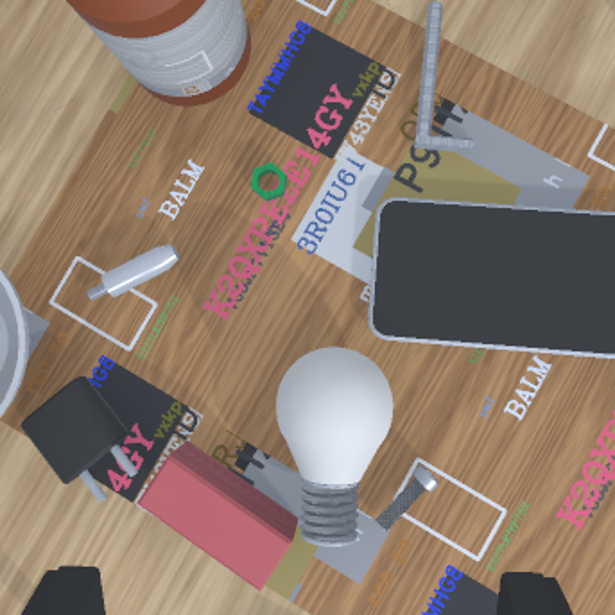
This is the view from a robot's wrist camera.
The move that takes the tool tip to the bottle at (x=156, y=4), in its own frame, is 57 mm left, 101 mm up and 169 mm forward.
The bolt at (x=407, y=497) lies at roughly 306 mm from the camera.
Moving straight along its axis, the tool tip reaches the level of the plug at (x=135, y=271) after 210 mm.
In the pointing direction, the distance still to close between the jaws and the nut at (x=260, y=174) is 234 mm.
To face the nut at (x=260, y=174) head-on, the hand should translate 27 mm left and 25 mm up.
